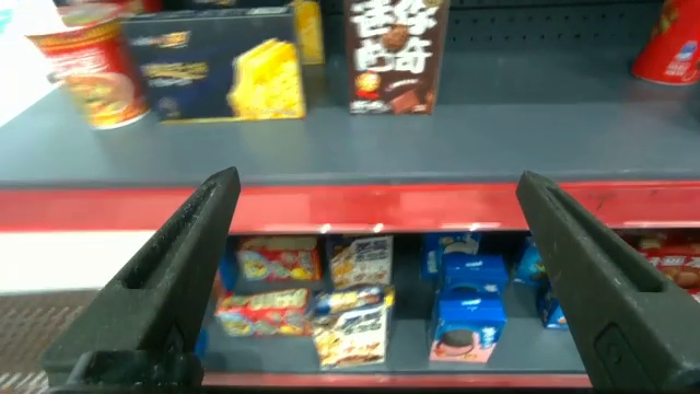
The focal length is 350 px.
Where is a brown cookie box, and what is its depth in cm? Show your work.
Position in the image: (395, 55)
Opposite edges: (348, 56), (441, 56)
Apparent size = 441 - 348 = 93 px
True size ≈ 9.0 cm
Depth = focal length * true size / apparent size = 350 * 9.0 / 93 = 33.9 cm
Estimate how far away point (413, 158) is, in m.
0.328
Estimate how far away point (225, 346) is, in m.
0.633
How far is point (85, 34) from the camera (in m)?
0.320
